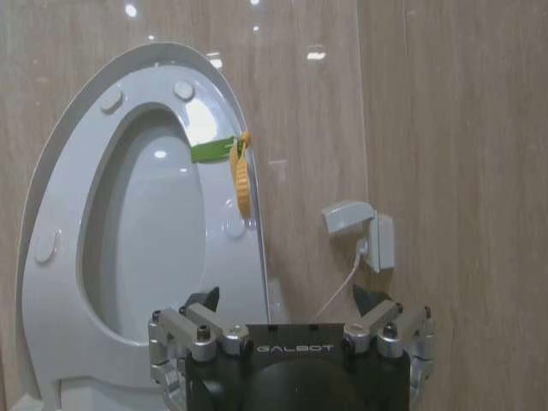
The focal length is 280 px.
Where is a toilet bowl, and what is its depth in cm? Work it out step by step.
Pixel: (135, 227)
Edge pixels: (21, 239), (258, 217)
Apparent span = sqrt((258 - 21)^2 + (239 - 217)^2) = 238 px
True span ≈ 37.5 cm
Depth = focal length * true span / apparent span = 280 * 37.5 / 238 = 44.1 cm
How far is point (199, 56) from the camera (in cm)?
50.5
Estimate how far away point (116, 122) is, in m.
0.472
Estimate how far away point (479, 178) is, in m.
0.360
